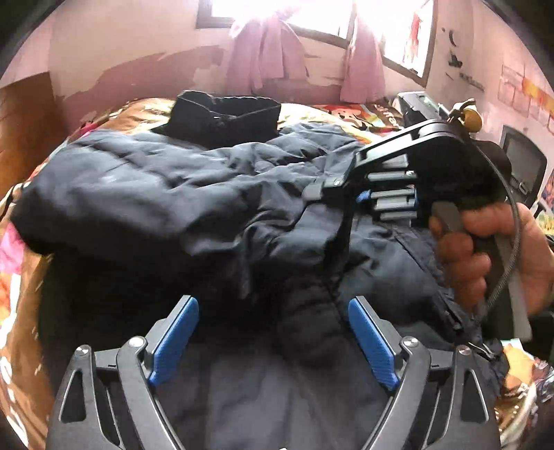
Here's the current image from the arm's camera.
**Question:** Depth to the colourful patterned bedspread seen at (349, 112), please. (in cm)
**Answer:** 100.3

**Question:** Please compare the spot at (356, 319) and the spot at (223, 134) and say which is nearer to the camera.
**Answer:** spot at (356, 319)

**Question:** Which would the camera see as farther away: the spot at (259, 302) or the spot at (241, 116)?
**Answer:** spot at (241, 116)

